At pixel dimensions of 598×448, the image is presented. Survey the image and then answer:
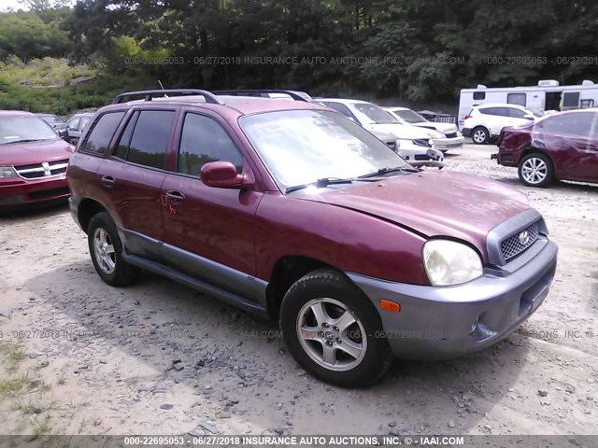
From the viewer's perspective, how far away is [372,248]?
2670 millimetres

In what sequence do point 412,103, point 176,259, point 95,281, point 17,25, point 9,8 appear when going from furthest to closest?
point 9,8 → point 17,25 → point 412,103 → point 95,281 → point 176,259

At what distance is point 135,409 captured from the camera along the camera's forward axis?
2930mm

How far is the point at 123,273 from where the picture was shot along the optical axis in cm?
470

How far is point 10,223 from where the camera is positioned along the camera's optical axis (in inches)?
306

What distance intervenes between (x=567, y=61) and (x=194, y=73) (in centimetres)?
2653

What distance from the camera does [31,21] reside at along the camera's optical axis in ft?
189

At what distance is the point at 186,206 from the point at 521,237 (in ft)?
7.95

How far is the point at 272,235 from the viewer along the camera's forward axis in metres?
3.11

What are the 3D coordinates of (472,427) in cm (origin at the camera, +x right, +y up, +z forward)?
(97, -115, 266)

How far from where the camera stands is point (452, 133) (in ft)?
49.0

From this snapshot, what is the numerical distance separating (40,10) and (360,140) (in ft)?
270

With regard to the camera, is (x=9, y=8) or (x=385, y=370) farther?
(x=9, y=8)

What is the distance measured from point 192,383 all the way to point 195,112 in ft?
6.85

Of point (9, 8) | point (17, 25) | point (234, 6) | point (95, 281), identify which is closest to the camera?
point (95, 281)

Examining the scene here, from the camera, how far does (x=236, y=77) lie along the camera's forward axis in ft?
125

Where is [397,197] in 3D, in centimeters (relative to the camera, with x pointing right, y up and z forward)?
(64, 17, 309)

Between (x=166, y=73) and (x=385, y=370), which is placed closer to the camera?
(x=385, y=370)

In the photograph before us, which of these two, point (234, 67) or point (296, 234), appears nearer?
point (296, 234)

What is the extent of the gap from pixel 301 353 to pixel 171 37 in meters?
38.1

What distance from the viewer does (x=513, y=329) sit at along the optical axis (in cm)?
287

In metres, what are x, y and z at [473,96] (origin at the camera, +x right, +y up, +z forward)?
(7.81, 5.71, 21.19)

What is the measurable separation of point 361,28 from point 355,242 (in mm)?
34379
